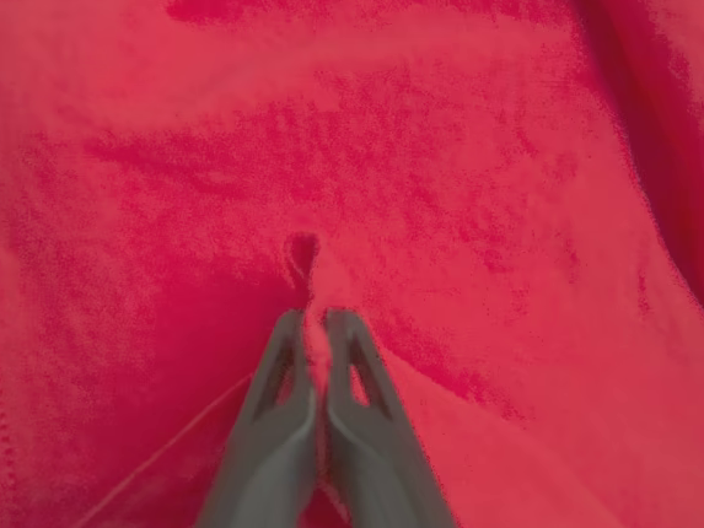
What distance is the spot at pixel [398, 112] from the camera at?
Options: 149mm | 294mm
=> 149mm
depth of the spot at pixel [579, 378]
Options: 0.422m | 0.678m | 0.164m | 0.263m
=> 0.164m
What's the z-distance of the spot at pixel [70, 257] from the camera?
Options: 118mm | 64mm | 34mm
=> 118mm
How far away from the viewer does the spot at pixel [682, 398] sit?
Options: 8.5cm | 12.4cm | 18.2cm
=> 18.2cm
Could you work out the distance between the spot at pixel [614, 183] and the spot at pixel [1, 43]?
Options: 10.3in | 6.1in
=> 6.1in
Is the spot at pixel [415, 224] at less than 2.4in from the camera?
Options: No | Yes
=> No
